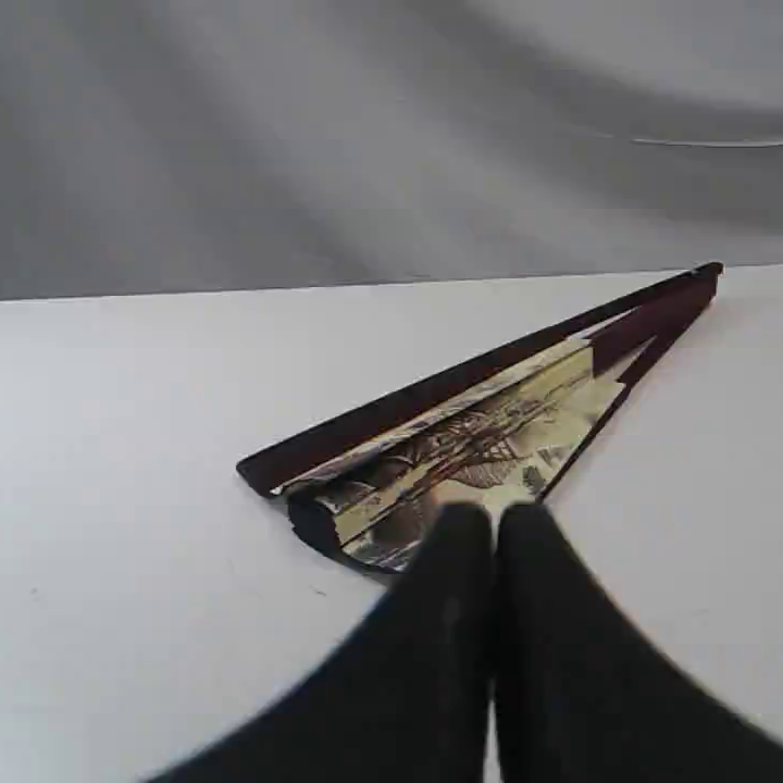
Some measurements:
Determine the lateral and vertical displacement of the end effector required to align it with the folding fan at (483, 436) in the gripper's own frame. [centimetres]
0.3 centimeters left and 14.2 centimeters down
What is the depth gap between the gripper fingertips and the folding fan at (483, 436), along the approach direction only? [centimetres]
34.2 centimeters
